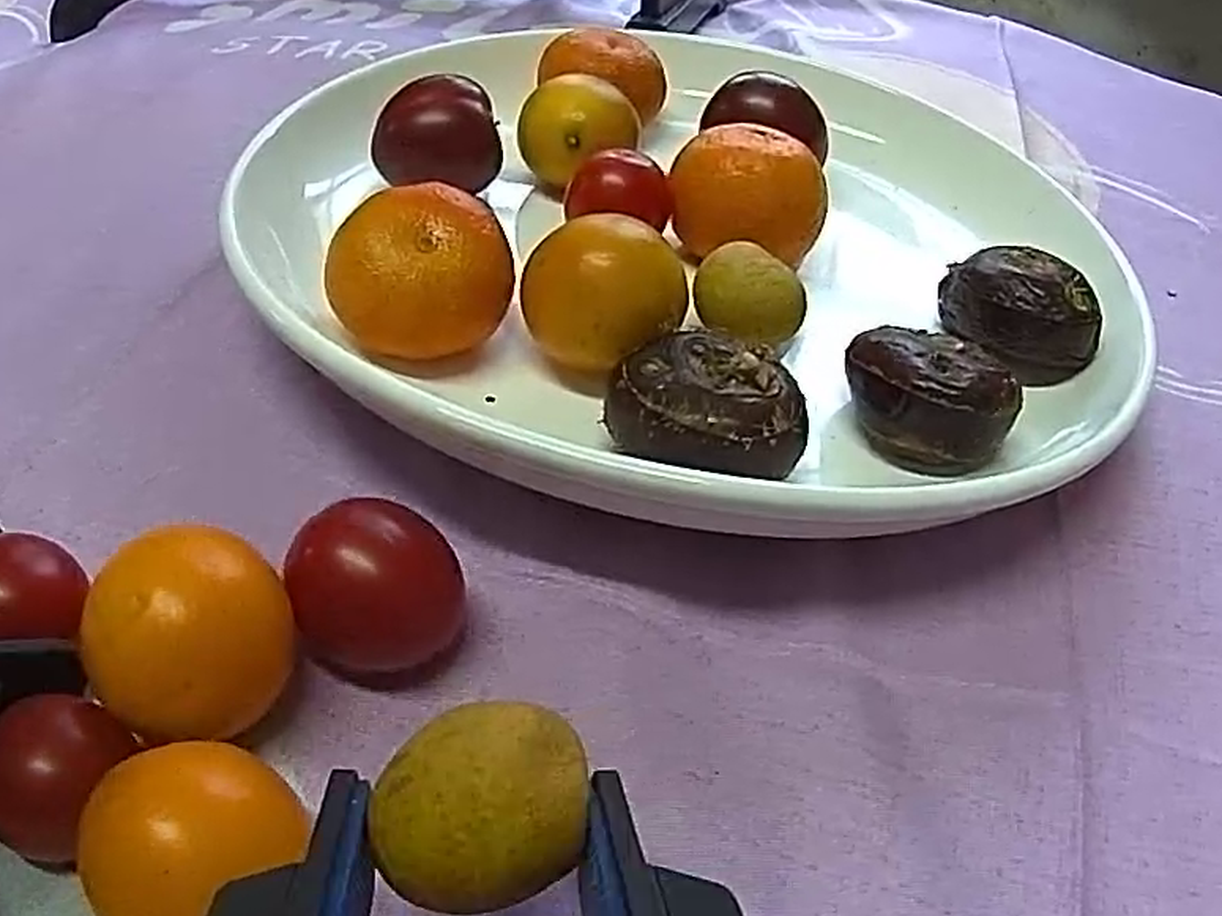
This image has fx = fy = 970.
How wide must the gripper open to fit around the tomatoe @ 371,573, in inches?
1.1
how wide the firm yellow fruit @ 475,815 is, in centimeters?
2.5
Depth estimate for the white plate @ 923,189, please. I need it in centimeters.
28.5
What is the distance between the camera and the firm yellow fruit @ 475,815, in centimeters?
10.6
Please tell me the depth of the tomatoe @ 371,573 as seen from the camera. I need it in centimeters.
16.2
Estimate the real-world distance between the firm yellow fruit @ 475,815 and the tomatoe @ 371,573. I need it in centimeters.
6.4
